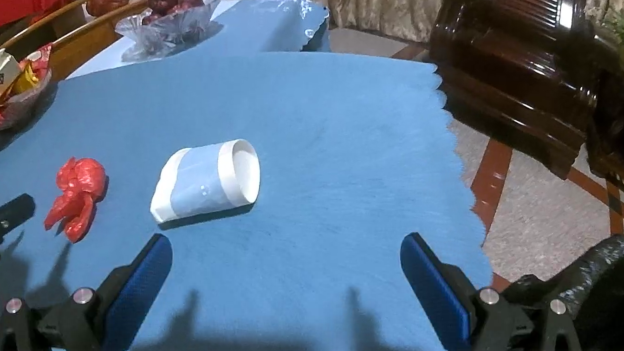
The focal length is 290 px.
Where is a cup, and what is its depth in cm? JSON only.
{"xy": [206, 180], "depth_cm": 20.0}
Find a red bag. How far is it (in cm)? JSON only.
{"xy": [77, 196], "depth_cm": 22.1}
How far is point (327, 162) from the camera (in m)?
0.26
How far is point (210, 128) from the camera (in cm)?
31.2
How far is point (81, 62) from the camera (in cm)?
97.1
